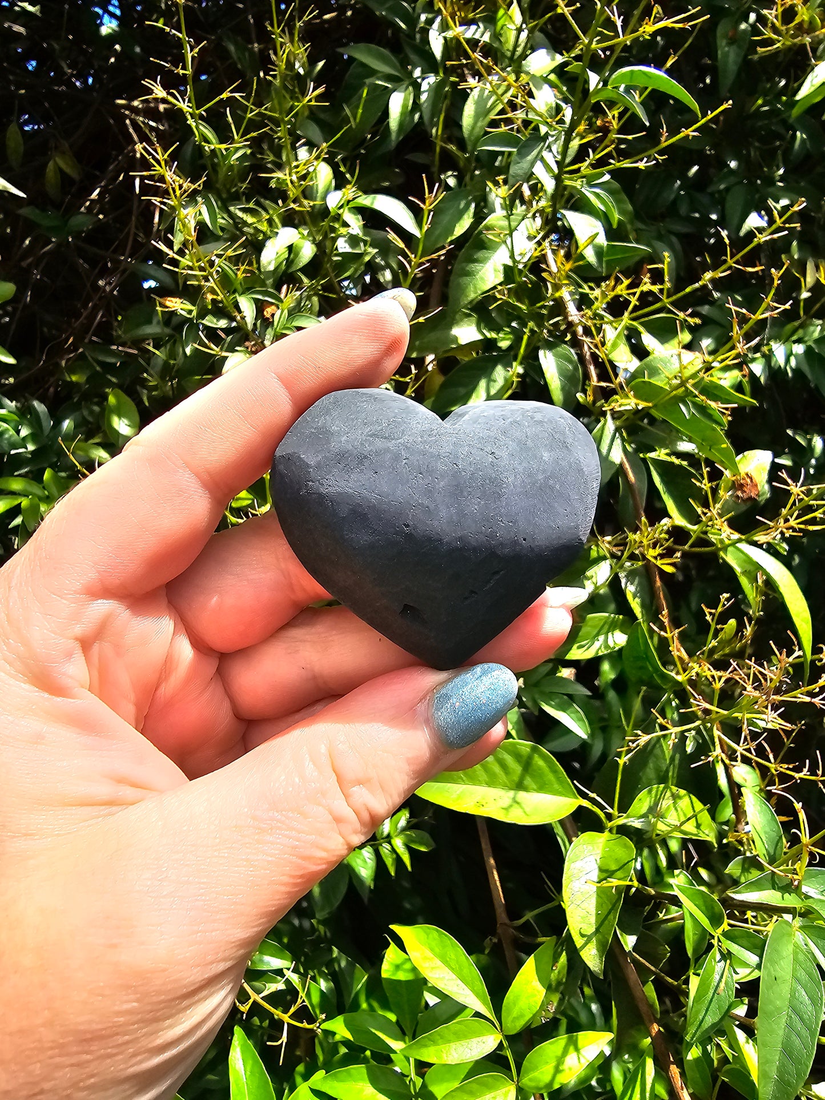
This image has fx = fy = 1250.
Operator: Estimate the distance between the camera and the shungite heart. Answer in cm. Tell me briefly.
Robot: 22.3 cm from the camera.
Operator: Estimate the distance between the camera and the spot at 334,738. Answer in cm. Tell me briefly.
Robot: 21.8 cm from the camera.
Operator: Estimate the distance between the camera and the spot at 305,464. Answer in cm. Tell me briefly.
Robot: 22.6 cm from the camera.
